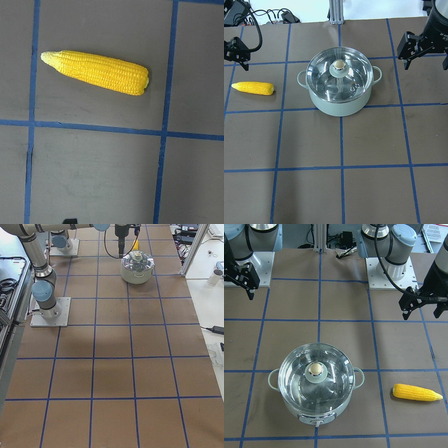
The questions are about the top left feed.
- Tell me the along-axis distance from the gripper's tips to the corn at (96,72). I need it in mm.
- ~259 mm.
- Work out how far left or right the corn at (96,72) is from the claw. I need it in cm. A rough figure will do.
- Left: 7 cm.
